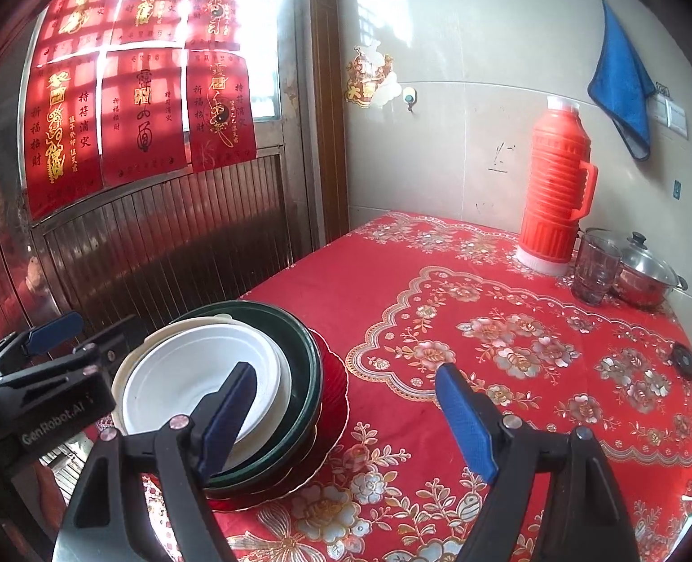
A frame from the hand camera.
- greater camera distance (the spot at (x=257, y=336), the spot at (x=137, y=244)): the spot at (x=137, y=244)
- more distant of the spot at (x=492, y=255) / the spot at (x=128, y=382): the spot at (x=492, y=255)
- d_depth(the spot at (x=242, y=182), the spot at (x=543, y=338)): 12 in
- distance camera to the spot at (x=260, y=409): 6 in
